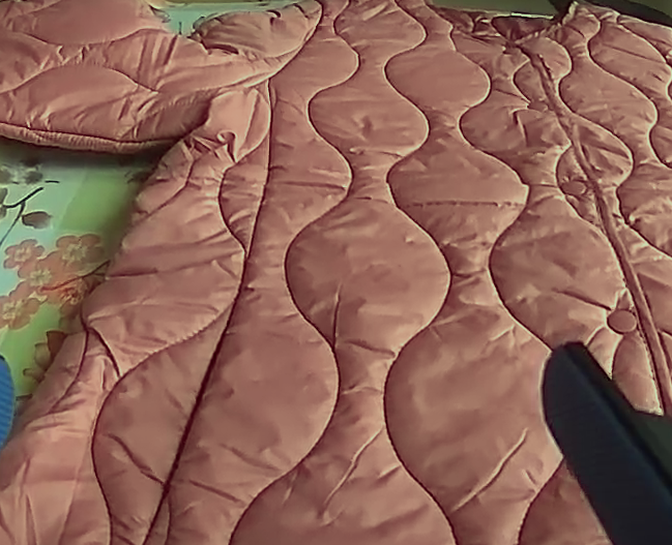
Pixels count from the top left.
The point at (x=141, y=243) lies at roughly 12.5 inches from the camera.
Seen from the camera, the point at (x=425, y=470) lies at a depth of 9.3 inches.
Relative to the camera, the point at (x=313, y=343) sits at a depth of 10.9 inches.
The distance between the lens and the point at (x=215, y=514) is 8.6 inches.
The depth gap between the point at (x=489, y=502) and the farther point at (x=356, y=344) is 2.1 inches.
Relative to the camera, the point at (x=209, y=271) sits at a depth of 12.0 inches.
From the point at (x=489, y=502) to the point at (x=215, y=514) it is 3.9 inches.
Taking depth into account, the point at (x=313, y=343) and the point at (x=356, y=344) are 0.7 inches apart.
